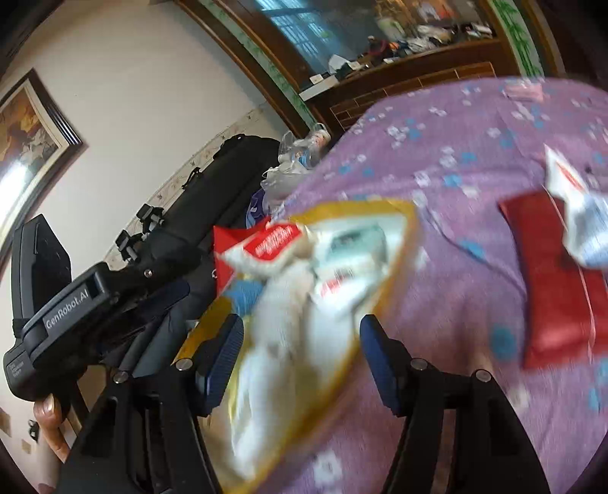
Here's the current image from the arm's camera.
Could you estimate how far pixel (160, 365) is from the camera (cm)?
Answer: Roughly 82.6 centimeters.
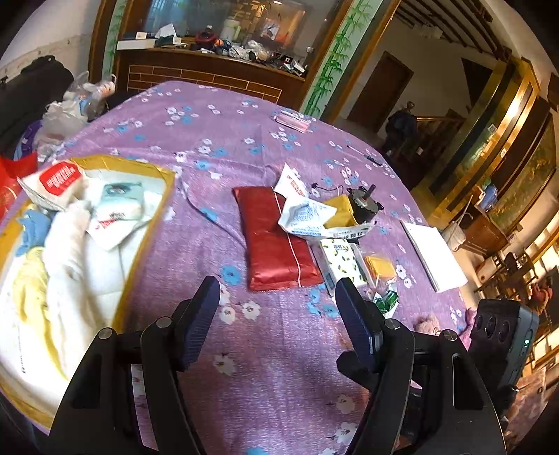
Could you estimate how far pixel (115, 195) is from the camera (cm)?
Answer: Roughly 17.9 centimeters.
